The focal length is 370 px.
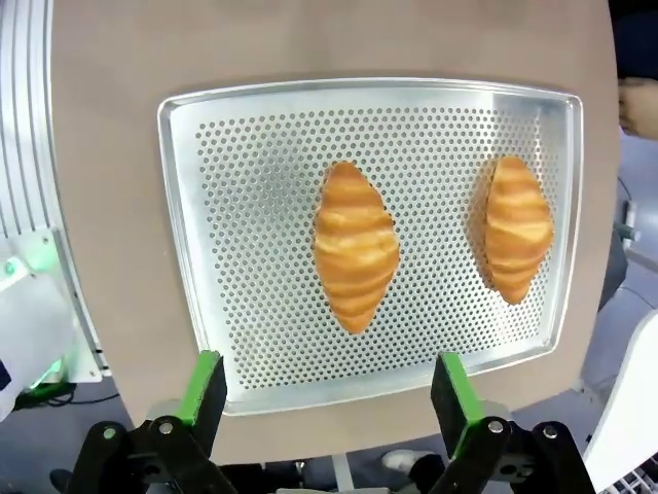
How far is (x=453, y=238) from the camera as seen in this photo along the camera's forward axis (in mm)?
338

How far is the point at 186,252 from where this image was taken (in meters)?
0.30

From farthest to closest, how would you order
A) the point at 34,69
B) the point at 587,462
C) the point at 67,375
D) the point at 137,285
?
the point at 587,462 → the point at 67,375 → the point at 34,69 → the point at 137,285

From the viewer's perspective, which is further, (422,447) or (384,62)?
(422,447)

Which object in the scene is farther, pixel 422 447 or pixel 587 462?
pixel 422 447

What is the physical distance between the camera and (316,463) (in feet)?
5.10

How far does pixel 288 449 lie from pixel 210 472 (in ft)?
1.22

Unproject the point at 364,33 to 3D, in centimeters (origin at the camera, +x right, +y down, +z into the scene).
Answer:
(2.9, -18.2, 27.1)

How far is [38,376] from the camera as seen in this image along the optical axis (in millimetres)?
360

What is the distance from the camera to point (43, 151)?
0.37 meters

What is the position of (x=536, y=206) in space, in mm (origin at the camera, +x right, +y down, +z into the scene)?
(183, -42, 294)

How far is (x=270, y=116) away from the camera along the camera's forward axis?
0.28 m

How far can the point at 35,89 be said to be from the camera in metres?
0.34

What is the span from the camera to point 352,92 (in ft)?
0.93

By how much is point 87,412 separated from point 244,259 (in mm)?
1663

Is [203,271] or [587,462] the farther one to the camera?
[587,462]

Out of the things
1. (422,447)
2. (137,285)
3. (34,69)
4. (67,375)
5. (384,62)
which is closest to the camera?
(384,62)

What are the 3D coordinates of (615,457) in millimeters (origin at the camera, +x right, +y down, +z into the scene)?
(679, 484, 592)

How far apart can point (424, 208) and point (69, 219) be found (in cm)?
32.5

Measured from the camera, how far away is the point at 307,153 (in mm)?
295

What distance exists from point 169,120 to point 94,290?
17.5cm

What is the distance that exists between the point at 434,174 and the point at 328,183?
0.331ft

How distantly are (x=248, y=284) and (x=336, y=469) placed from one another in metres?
1.36
